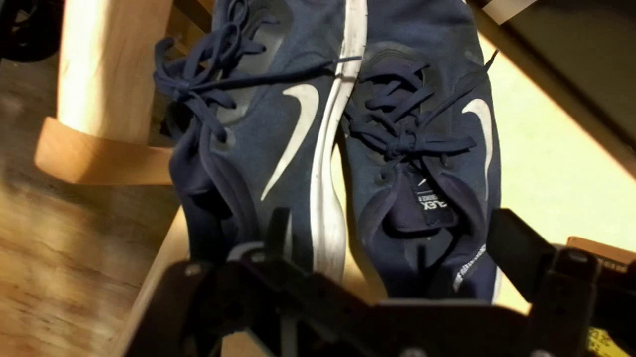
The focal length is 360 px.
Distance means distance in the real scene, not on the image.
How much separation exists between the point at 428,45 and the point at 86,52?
208 millimetres

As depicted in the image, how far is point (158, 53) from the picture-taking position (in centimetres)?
22.0

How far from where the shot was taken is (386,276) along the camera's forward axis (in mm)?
245

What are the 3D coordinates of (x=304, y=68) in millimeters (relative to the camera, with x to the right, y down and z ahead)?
(-9, -62, 204)

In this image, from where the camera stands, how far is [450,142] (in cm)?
24.3

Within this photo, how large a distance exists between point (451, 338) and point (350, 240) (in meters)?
0.227

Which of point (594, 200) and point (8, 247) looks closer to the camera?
point (594, 200)

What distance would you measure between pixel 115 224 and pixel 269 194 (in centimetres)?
125.3

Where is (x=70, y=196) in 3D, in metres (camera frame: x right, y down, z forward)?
(-0.840, 0.057, 1.224)

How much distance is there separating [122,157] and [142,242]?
1.153m

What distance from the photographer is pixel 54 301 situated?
1.274 metres

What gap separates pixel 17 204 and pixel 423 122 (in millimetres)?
1467

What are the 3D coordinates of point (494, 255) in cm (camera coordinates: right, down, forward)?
(7.3, 3.2, 15.3)

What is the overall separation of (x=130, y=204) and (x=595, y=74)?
128.8 cm

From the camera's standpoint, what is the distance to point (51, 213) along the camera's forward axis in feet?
4.041

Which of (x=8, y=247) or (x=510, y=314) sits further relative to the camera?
(x=8, y=247)

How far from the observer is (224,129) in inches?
7.65

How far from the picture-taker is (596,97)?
30.7 cm

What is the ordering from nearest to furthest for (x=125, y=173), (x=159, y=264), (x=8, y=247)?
1. (x=125, y=173)
2. (x=159, y=264)
3. (x=8, y=247)

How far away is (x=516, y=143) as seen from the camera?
1.055ft

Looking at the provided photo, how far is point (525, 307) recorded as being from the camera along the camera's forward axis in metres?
0.329

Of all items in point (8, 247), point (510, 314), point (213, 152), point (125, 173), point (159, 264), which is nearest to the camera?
point (510, 314)

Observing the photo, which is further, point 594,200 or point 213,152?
point 594,200
